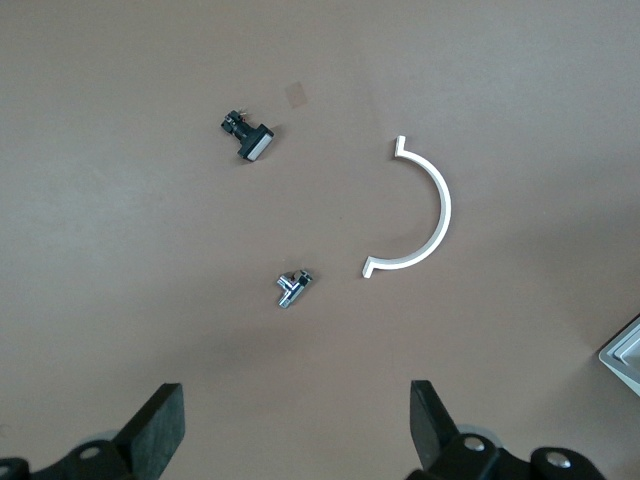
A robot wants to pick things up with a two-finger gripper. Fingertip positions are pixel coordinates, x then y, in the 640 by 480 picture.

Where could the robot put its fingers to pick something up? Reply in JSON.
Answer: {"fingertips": [[430, 220], [453, 225]]}

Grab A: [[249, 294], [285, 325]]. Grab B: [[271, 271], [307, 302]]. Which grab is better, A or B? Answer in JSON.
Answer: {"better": "B", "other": "misses"}

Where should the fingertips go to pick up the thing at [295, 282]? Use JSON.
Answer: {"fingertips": [[274, 273], [306, 297]]}

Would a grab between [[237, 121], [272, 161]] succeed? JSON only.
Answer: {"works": false, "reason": "finger_hits_object"}

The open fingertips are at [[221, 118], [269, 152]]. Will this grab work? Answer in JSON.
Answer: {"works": true}

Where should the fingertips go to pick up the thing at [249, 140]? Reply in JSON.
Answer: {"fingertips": [[229, 157], [273, 117]]}

